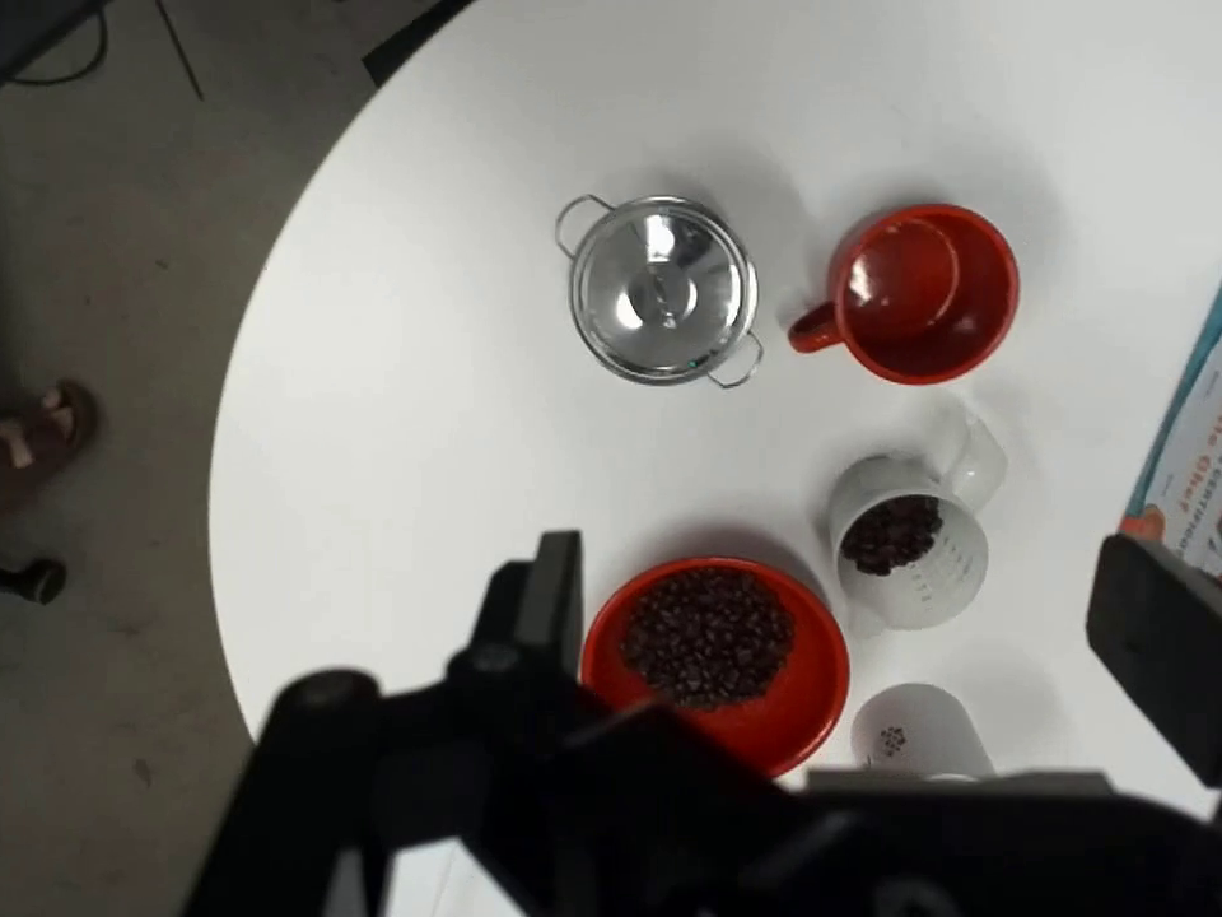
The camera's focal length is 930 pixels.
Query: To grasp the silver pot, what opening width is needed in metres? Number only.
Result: 0.099
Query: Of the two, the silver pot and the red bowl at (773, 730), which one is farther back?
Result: red bowl
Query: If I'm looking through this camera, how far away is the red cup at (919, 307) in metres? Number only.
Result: 0.557
